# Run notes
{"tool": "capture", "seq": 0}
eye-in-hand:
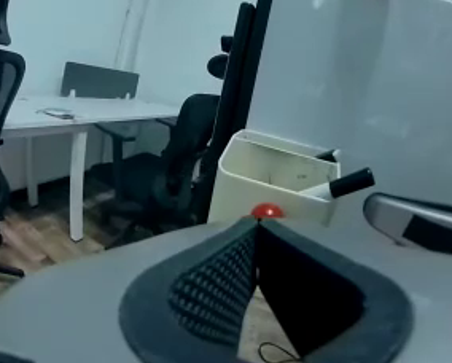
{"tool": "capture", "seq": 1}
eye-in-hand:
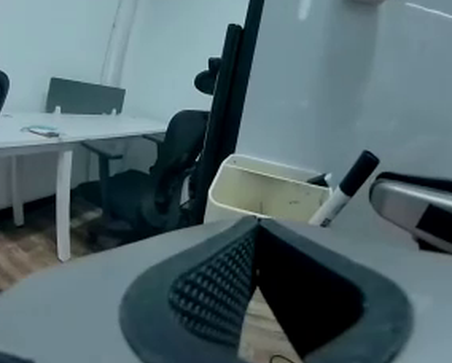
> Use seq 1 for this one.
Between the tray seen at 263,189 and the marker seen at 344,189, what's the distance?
0.09m or so.
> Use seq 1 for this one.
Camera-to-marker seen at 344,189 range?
It's about 0.19m away.
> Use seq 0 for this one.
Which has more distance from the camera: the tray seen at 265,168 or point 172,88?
That's point 172,88.
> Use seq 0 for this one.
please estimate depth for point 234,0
Estimated at 1.62m.
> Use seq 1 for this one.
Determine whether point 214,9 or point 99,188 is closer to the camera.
Point 99,188 is in front.
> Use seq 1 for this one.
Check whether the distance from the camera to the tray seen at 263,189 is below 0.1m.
no
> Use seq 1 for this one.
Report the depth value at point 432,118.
I'd say 0.24m.
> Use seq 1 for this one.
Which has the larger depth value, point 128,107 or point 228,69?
Point 128,107 sits farther back.
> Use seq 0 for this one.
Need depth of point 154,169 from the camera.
I'd estimate 1.45m.
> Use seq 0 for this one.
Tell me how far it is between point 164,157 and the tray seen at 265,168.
They're about 1.08m apart.
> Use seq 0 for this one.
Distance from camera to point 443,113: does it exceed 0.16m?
yes
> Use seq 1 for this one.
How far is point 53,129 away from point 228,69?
Approximately 1.22m.
